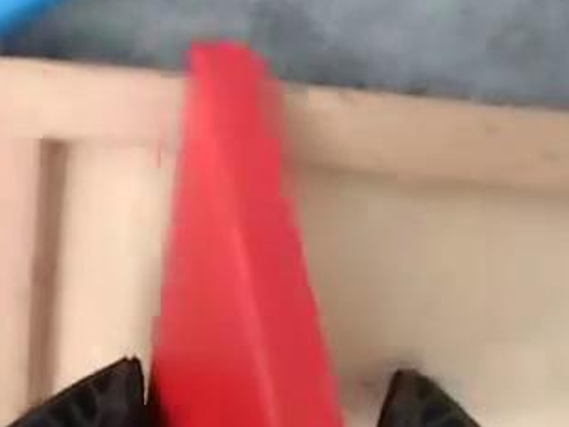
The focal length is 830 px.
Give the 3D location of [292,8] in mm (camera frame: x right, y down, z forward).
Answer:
(1, -28, 115)

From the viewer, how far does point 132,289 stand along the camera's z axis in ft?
0.40

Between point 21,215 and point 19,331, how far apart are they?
1.7cm

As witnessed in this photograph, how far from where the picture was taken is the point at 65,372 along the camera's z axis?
0.406 feet

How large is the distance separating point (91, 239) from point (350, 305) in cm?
3.9

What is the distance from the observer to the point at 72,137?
110mm

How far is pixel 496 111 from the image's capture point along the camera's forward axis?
109mm

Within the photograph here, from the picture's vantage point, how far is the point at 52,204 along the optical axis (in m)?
0.12

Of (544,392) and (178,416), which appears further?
(544,392)

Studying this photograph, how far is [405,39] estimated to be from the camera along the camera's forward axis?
116mm

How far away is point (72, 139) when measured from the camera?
0.361 feet

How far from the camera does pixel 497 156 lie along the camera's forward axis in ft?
0.36

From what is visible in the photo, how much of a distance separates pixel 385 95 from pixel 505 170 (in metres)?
0.02

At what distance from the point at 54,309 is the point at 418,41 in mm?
64

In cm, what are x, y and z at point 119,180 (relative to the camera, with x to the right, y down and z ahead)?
(-2.4, -0.5, 11.8)

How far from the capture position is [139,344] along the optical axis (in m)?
0.12

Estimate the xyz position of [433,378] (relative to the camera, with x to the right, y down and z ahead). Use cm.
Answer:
(2.2, 2.4, 12.5)

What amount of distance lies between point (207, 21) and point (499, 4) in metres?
0.04

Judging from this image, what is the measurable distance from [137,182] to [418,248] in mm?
41
